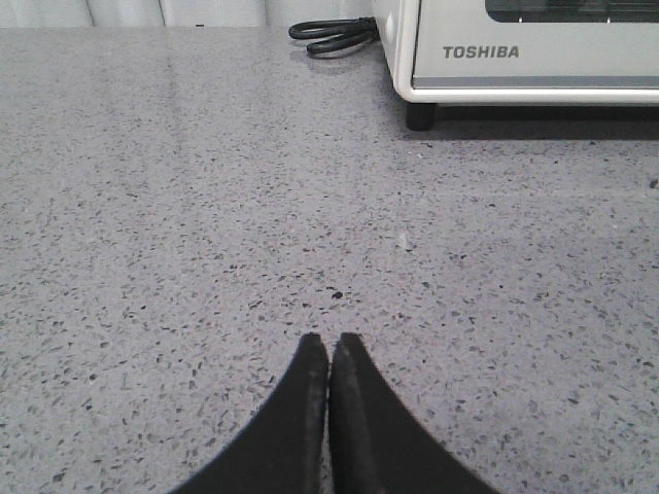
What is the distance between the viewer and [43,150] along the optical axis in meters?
0.316

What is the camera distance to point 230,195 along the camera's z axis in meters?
0.270

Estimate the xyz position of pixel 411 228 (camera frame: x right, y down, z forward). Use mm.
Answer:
(39, 2, 240)

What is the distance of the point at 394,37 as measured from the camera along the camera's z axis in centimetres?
29.9

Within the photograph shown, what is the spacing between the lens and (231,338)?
186 millimetres

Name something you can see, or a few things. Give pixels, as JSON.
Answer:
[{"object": "coiled black power cord", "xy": [332, 36]}]

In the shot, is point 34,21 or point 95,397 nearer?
point 95,397

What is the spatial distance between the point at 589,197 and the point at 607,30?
91 mm

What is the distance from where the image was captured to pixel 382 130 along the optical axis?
1.099 feet

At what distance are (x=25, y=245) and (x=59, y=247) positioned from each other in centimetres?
1.6

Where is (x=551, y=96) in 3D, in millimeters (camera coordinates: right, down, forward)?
(118, -69, 272)

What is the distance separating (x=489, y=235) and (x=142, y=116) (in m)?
0.255

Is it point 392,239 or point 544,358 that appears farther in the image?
point 392,239

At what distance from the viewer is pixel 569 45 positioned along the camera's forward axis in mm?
277

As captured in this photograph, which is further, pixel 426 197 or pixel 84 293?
pixel 426 197

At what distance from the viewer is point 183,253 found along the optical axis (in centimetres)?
22.8

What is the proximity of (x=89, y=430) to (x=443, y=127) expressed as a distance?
267 millimetres

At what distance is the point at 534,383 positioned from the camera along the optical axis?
0.549 ft
